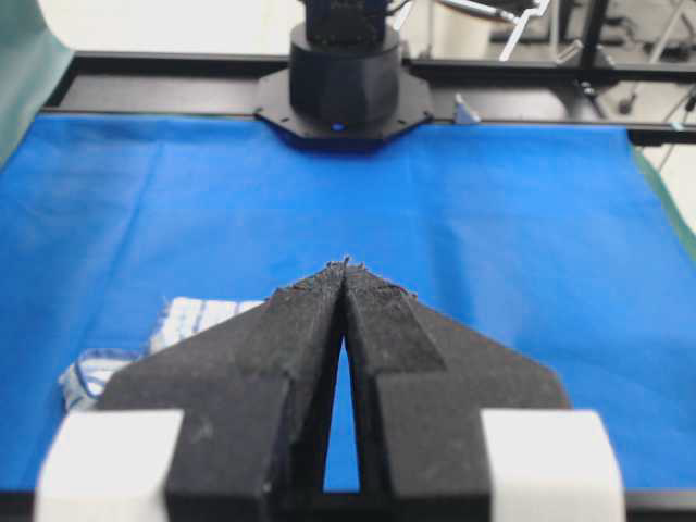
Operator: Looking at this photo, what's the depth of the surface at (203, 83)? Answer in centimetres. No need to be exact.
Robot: 90
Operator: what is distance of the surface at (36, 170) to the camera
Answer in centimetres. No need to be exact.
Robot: 70
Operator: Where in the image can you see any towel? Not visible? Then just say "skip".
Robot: (186, 320)
